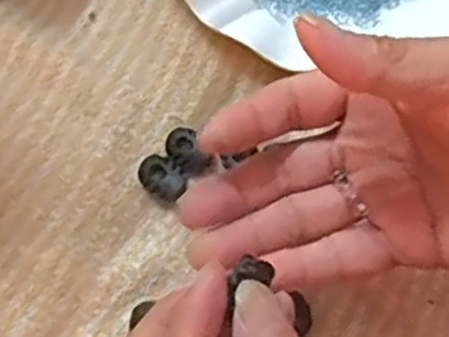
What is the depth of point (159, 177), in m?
0.34
